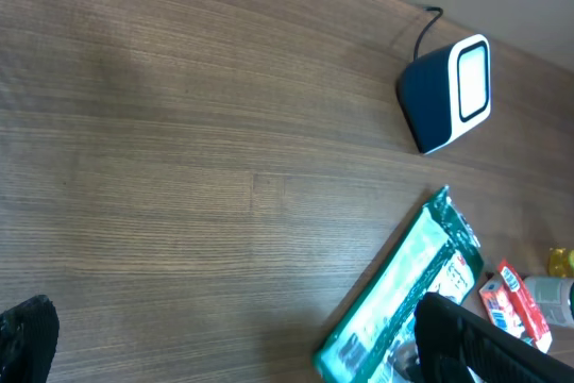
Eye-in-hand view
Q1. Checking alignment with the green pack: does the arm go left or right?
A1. Pretty sure it's right.

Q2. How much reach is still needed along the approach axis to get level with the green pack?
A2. 10.7 inches forward.

